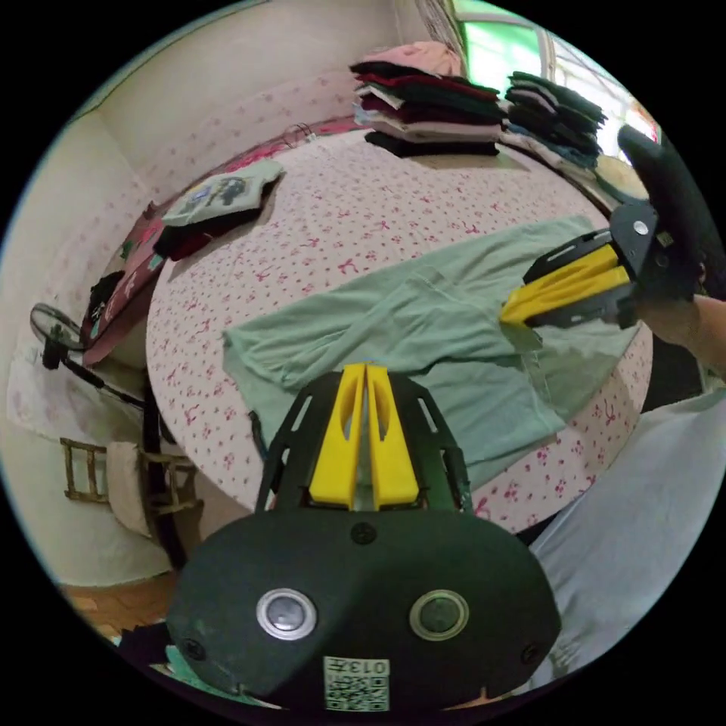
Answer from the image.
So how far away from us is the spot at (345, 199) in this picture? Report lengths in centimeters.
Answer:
About 36.8 cm.
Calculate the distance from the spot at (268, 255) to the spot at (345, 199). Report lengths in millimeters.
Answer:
~207 mm
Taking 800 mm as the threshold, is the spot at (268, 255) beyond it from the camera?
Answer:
no
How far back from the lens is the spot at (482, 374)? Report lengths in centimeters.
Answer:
That's 20.5 cm.
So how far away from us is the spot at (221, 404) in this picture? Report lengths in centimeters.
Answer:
The spot at (221, 404) sits about 24.9 cm away.
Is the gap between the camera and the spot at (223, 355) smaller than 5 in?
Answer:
no
